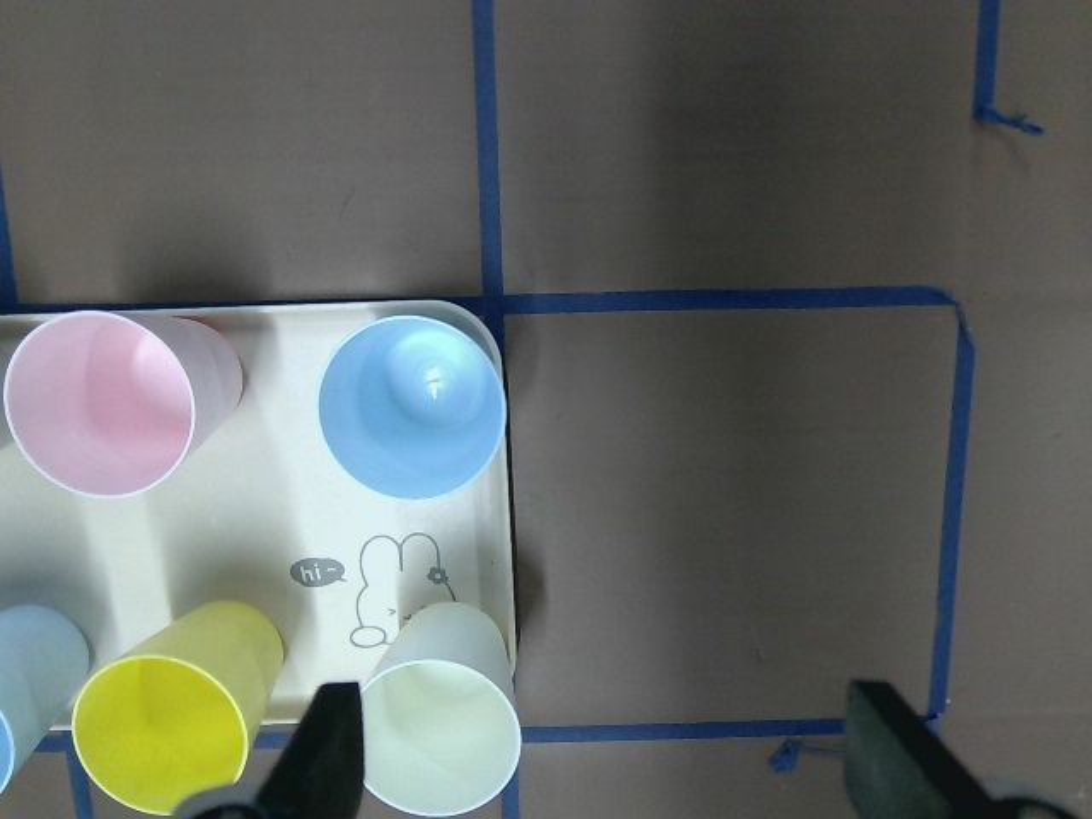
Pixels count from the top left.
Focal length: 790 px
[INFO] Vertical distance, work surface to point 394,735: 1.9 inches
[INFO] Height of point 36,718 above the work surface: 2.6 inches
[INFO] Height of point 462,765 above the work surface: 2.3 inches
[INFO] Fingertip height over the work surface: 9.9 inches
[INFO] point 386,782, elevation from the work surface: 3.0 inches
